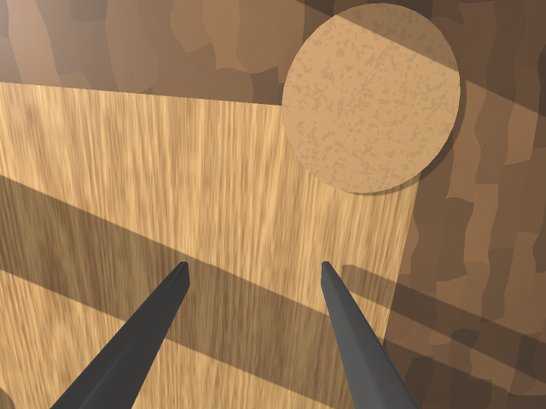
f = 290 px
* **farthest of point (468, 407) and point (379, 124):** Point (468, 407)
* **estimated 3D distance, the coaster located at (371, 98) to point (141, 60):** 0.109 meters
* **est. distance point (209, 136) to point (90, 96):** 0.058 meters
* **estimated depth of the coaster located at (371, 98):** 0.138 meters
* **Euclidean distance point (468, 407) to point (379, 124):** 0.212 meters
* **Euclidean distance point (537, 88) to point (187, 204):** 0.187 meters
